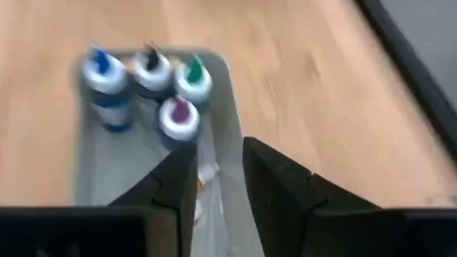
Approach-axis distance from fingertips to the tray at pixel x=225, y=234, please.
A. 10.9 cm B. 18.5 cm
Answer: A
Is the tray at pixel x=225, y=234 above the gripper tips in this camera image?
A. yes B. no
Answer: B
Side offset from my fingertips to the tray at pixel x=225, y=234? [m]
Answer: Right by 0.020 m
